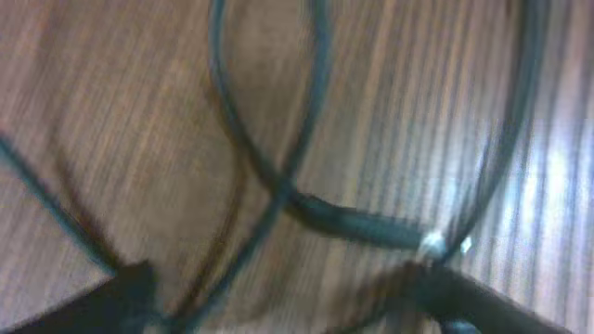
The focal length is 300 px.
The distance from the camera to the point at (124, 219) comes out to 0.098 m.
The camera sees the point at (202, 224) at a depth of 0.097 m.
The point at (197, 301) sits 0.094 m from the camera.
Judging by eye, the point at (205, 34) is 0.105 m from the camera.
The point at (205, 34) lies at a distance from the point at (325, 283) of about 0.094 m.
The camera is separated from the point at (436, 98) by 0.102 m.
